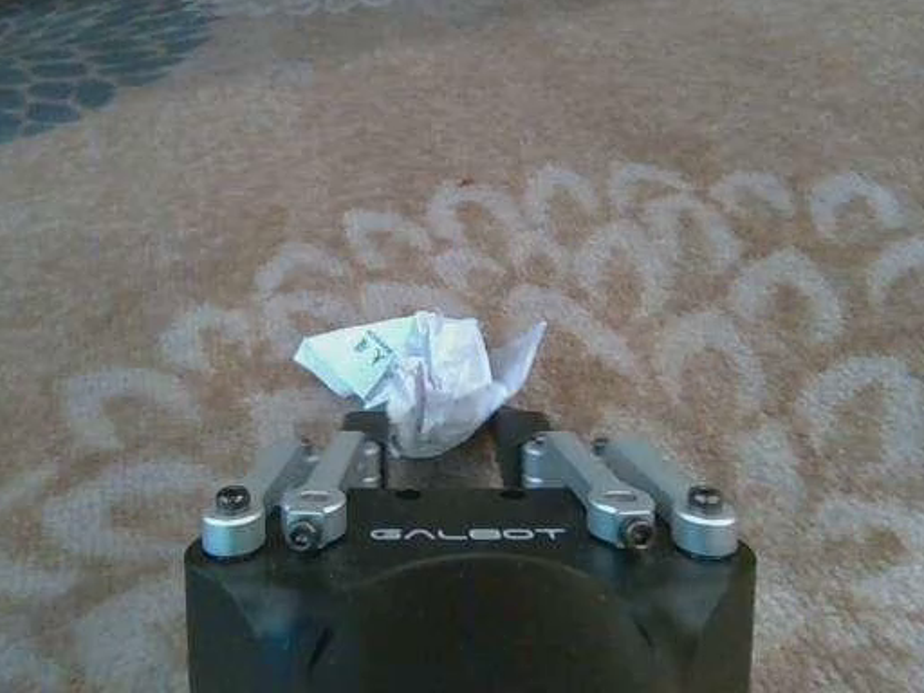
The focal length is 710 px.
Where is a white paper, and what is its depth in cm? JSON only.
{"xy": [423, 367], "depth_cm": 22.7}
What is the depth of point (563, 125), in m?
0.39
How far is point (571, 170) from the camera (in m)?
0.35
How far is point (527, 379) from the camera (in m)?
0.24
